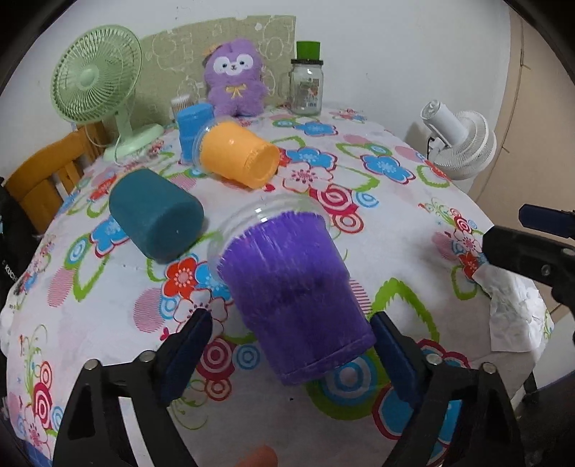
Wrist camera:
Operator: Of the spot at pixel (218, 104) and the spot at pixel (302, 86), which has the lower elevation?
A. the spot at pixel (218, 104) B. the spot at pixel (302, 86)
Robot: A
